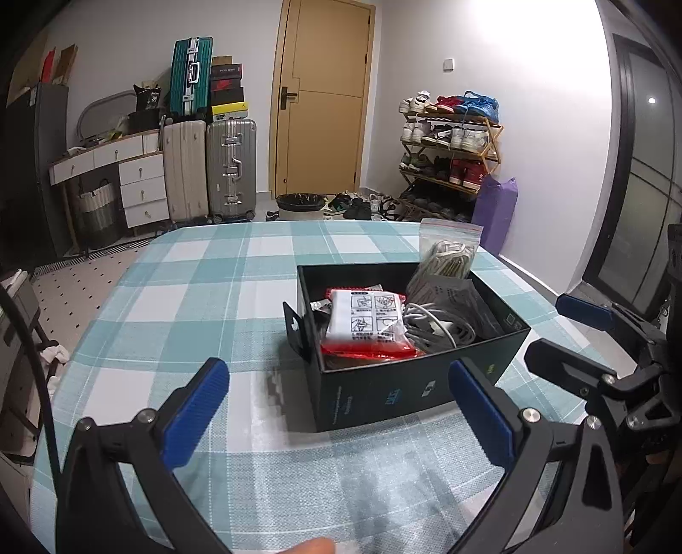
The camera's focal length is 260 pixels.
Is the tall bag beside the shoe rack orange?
No, it's purple.

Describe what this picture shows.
An open black box holding cables and a red and white packet sits in front of dark gripper arms with blue pads, with suitcases, a door and a shoe rack in the background.

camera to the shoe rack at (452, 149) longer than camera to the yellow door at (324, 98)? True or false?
False.

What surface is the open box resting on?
It is on a table covered with a checked cloth.

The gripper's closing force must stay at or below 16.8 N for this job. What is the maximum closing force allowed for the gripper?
The maximum closing force allowed is 16.8 N.

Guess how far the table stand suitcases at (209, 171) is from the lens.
About 151 cm from the camera.

